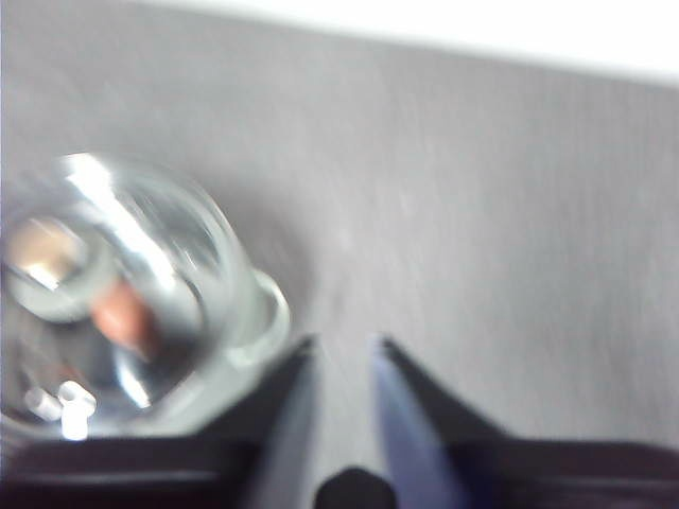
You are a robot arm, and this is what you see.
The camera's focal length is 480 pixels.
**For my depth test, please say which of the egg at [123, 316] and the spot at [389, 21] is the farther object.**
The spot at [389, 21].

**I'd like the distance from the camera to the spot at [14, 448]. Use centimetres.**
Roughly 33.8 cm.

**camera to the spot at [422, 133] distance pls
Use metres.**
Roughly 0.606 m.

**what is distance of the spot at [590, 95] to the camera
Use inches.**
Roughly 24.8 in.

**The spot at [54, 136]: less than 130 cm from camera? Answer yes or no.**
Yes.

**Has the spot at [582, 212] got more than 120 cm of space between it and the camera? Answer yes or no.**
No.

